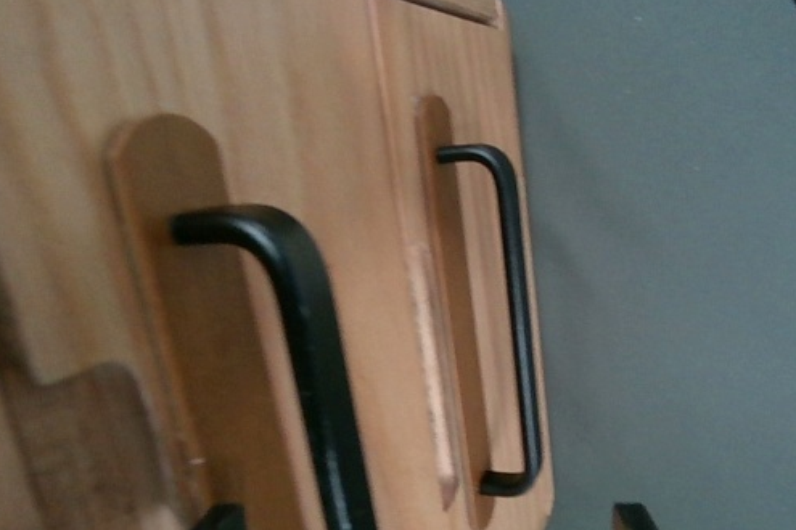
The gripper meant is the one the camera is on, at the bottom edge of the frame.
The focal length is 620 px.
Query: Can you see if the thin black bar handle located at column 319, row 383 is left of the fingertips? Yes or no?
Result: Yes.
